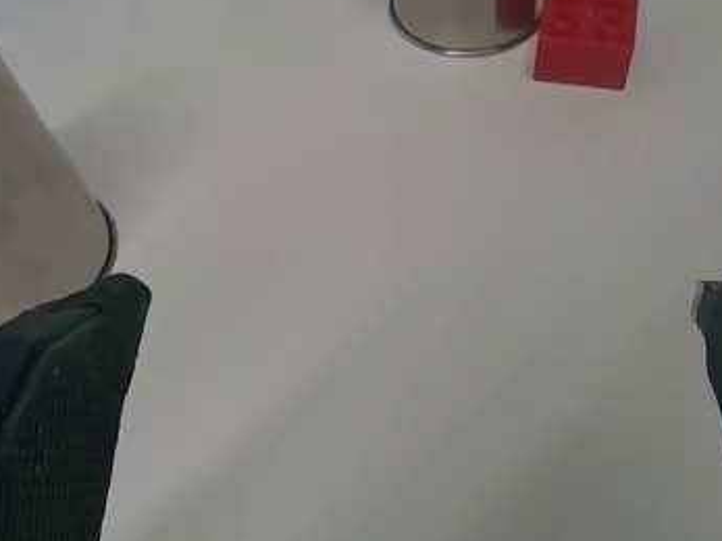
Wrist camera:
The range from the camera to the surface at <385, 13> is 30.7 centimetres.
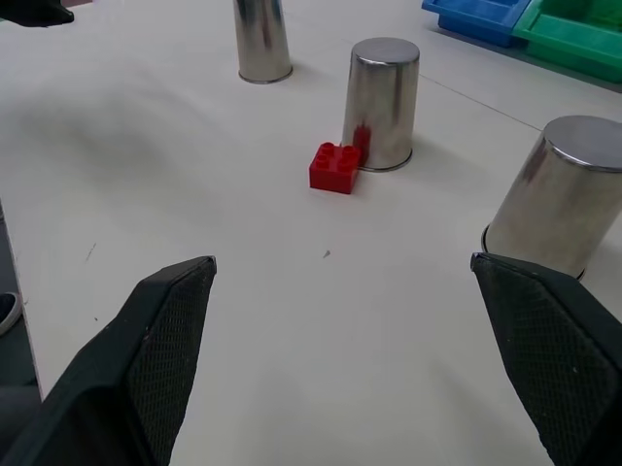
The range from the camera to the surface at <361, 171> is 29.5 centimetres.
